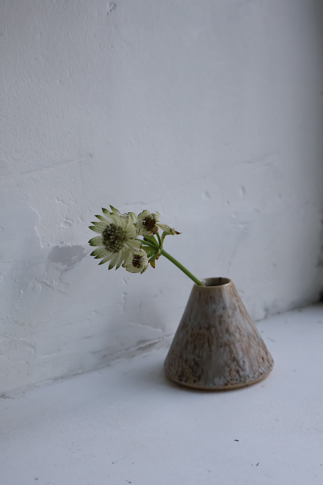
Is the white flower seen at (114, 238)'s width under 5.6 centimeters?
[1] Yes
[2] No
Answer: 1
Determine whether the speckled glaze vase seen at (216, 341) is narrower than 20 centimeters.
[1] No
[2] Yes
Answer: 2
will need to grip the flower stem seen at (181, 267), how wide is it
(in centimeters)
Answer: 0.3 centimeters
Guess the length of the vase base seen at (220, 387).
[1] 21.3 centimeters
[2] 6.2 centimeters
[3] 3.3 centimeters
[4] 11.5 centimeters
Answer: 2
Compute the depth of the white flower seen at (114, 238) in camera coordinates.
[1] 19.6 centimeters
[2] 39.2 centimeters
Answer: 2
